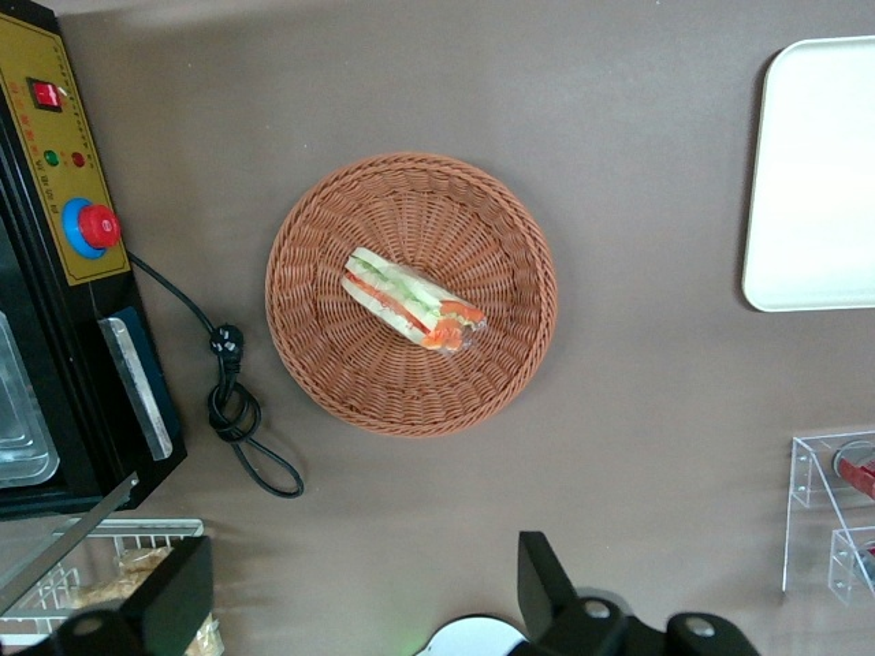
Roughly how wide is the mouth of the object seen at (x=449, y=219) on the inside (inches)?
10.8

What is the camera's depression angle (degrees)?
75

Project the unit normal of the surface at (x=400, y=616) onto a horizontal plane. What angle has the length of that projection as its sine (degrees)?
0

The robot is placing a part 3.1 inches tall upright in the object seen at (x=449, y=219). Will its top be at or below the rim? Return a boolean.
False

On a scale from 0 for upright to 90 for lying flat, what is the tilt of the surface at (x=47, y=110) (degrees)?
5

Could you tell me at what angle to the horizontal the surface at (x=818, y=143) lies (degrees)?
1

